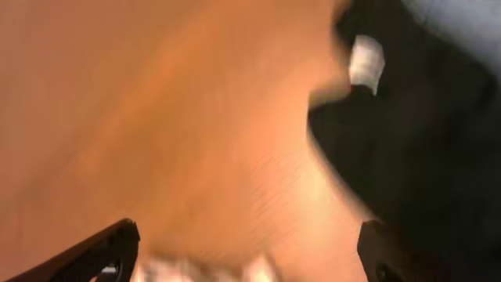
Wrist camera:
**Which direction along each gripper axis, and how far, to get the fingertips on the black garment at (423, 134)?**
7.1 inches to the right / 1.3 inches down / 6.7 inches forward.

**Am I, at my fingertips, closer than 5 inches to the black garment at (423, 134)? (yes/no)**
No.

